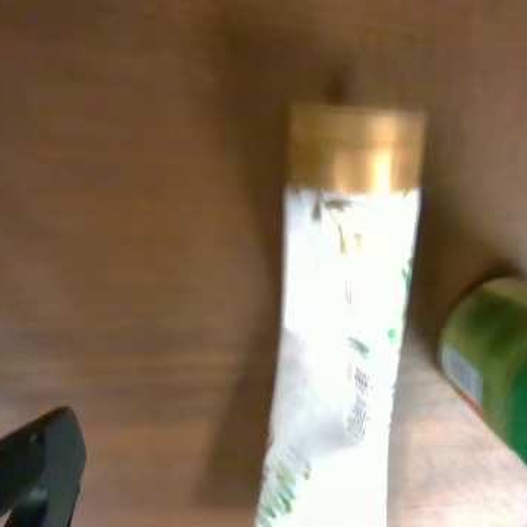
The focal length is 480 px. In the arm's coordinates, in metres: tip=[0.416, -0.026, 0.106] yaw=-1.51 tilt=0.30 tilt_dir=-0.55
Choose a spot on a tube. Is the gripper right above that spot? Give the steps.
Tube: pixel (356, 145)
Spot straight below the gripper: (270, 282)
Gap right in the image ≈ 0.026 m
Gap up in the image ≈ 0.059 m
Image right, in the arm's axes = (cos(yaw), sin(yaw)) = (cos(-1.51), sin(-1.51)) = (0.061, -0.998)
Image up, in the arm's axes = (-sin(yaw), cos(yaw)) = (0.998, 0.061)
Move = gap right · image right + gap up · image up = 0.026 · (0.061, -0.998) + 0.059 · (0.998, 0.061) = (0.060, -0.022) m
Goal = tip + move = (0.416, -0.026) + (0.060, -0.022) = (0.476, -0.048) m
Length of the move = √(0.060² + (-0.022)²) = 0.064 m
Lined up (within 0.02 m)? 0.064 ≥ 0.02, so no
